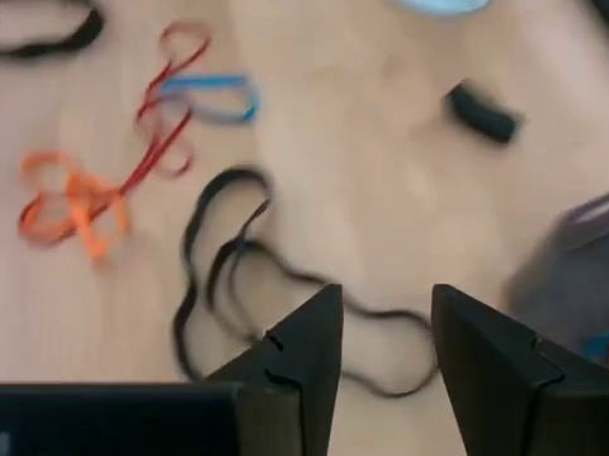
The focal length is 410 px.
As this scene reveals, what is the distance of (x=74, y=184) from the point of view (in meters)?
0.295

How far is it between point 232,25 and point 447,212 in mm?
232

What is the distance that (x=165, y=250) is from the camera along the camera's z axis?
271 mm

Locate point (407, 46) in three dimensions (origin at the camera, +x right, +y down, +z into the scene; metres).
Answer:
(0.084, -0.147, 0.324)

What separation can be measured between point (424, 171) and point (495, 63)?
119 mm

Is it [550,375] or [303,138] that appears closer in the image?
[550,375]

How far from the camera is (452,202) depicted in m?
0.269

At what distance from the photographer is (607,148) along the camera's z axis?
27.5cm

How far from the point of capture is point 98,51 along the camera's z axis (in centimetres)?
34.2

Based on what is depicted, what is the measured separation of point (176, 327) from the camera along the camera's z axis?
0.251 m

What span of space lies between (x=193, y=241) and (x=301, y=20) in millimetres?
206

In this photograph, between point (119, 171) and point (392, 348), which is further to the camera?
point (119, 171)

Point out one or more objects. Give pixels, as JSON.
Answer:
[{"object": "orange band", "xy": [69, 202]}, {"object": "long black rubber band", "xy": [232, 290]}]

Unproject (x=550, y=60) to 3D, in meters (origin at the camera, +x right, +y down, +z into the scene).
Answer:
(0.197, -0.135, 0.309)

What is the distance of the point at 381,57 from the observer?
322mm

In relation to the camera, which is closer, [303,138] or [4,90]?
[303,138]

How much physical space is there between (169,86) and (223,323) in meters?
0.188

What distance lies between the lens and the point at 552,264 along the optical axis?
0.245m
